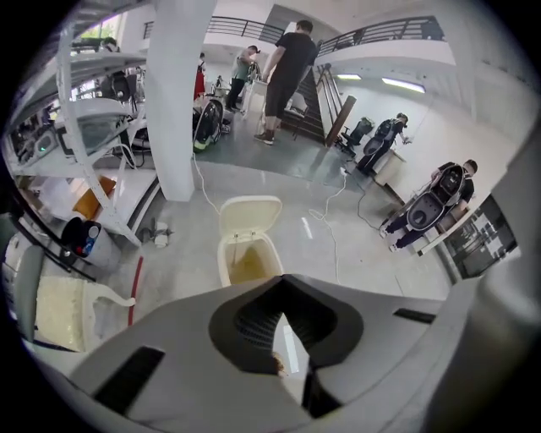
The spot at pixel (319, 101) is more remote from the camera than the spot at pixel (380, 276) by 5 feet.
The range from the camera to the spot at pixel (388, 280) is 3 feet.
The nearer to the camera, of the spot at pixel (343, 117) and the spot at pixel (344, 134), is the spot at pixel (343, 117).
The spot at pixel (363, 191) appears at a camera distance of 5 feet.
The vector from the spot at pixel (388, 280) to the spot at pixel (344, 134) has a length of 11 feet.
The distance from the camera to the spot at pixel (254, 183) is 3 feet.
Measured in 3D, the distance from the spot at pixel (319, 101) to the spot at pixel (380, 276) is 13 feet.
